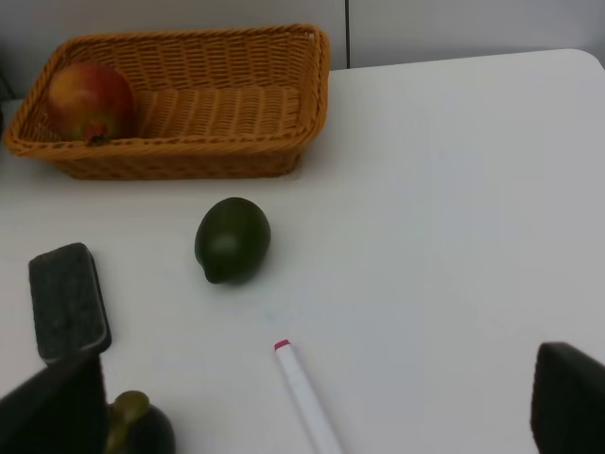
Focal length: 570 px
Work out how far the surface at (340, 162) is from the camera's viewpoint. It's 0.56 m away.
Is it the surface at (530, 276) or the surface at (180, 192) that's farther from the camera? It would be the surface at (180, 192).
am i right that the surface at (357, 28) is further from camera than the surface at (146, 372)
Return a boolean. True
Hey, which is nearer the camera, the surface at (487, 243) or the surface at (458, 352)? I'd say the surface at (458, 352).
